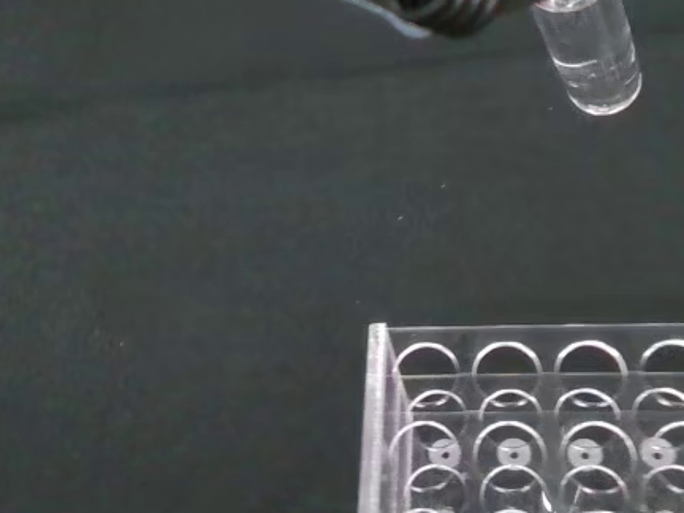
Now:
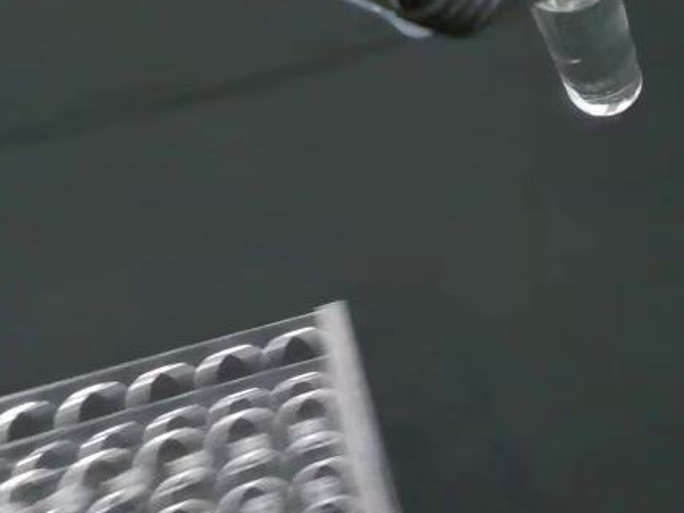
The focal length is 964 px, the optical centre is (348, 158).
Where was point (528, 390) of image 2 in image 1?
out of view
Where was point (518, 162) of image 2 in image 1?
out of view
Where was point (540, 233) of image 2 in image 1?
out of view
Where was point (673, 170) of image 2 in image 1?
out of view
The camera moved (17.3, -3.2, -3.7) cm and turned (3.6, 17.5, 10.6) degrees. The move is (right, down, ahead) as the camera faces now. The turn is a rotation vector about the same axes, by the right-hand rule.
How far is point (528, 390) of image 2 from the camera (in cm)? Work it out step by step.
In image 1: out of view, so can't triangulate
Depth ≈ 41.0 cm
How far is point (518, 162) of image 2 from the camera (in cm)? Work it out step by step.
In image 1: out of view, so can't triangulate
Depth ≈ 48.6 cm
